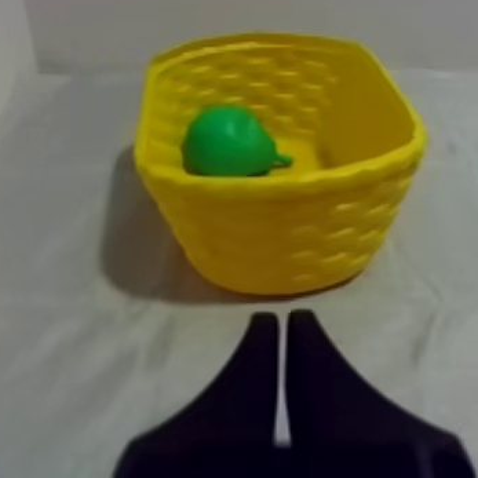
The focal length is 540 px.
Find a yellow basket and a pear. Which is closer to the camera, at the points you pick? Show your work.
Yellow basket: pixel (274, 236), depth ≈ 32.7 cm
Pear: pixel (230, 142), depth ≈ 41.4 cm
Depths: 32.7 < 41.4
Closer: yellow basket
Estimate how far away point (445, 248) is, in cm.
41.3
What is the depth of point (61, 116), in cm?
60.4
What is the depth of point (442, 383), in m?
0.32
